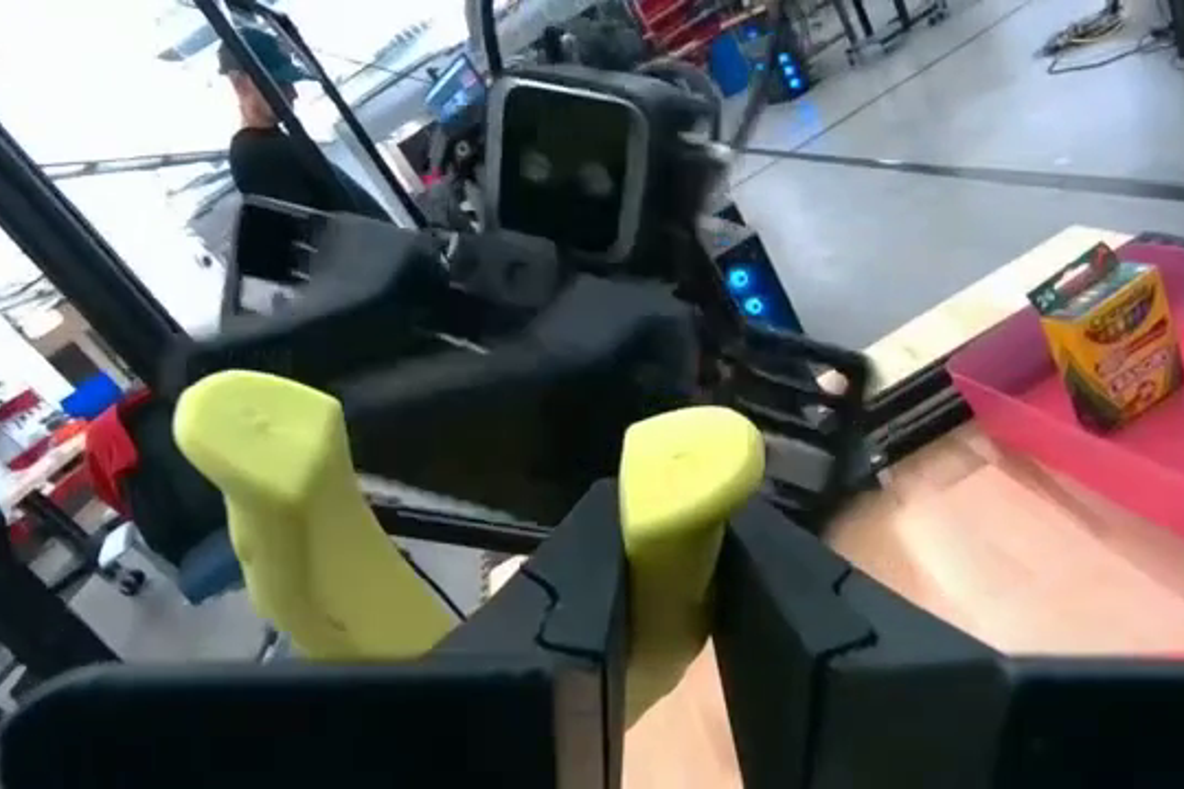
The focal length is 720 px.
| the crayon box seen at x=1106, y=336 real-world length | 0.120m |
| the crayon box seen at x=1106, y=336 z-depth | 0.475m |
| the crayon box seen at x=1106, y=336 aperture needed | 0.080m |
